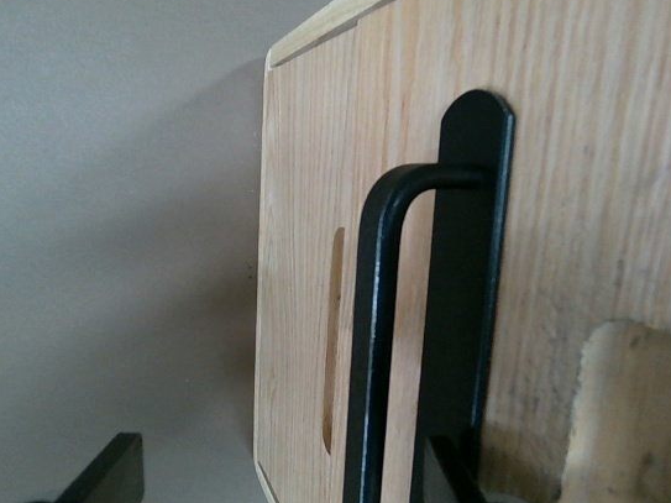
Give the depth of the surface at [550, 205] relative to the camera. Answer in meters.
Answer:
0.118
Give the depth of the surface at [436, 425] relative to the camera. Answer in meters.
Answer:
0.152
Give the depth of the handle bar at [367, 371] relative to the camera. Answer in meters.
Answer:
0.132
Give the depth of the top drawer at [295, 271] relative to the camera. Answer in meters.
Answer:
0.293
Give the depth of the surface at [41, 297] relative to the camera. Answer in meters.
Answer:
0.316
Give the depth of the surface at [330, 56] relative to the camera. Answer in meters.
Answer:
0.235
